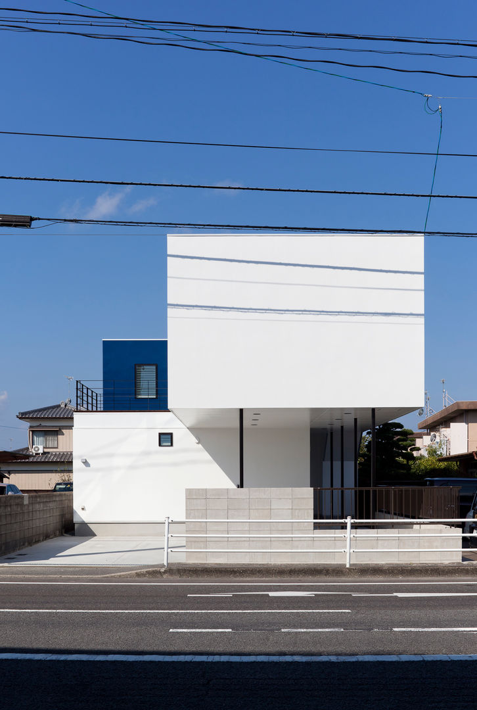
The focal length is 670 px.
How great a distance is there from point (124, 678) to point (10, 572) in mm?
7566

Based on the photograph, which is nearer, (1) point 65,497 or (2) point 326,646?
(2) point 326,646

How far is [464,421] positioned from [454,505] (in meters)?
20.0

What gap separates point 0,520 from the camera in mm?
14422

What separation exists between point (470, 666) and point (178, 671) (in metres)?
2.69

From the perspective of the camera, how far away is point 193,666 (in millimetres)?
6176

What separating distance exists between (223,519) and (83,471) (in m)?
8.46

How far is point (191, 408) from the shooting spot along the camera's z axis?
14.9 metres

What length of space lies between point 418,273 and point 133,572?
8541mm

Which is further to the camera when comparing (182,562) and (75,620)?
(182,562)

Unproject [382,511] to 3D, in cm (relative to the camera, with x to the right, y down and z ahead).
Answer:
(361, 391, 1680)

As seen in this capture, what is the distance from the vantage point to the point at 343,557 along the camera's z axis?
530 inches

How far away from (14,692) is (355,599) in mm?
5673

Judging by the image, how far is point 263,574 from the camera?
40.4 ft

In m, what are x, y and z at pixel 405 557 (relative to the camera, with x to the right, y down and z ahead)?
(3.35, 4.06, 13.42)

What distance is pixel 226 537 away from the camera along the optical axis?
1350cm

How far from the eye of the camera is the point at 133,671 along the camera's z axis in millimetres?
6004

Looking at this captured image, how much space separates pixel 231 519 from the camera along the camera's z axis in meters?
13.6

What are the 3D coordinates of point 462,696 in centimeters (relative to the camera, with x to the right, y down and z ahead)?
(179, 273, 536)

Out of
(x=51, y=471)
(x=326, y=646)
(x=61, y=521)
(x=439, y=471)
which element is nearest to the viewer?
(x=326, y=646)

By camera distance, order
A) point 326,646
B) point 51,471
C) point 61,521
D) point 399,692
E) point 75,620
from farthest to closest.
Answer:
point 51,471 > point 61,521 > point 75,620 > point 326,646 > point 399,692

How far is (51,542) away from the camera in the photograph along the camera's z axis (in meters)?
18.2

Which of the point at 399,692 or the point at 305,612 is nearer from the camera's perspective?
the point at 399,692
